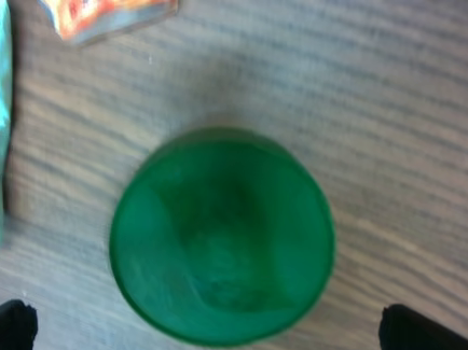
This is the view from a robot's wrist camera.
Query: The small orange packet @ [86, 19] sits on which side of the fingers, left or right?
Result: I'm going with left.
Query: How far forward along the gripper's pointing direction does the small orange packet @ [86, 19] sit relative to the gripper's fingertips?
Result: The small orange packet @ [86, 19] is 3.2 inches ahead.
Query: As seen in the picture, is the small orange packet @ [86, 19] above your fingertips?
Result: Yes.
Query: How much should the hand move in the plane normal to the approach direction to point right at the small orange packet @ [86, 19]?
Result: To line the gripper up with the small orange packet @ [86, 19] in its own frame, it should move 2.0 inches left and 3.0 inches up.
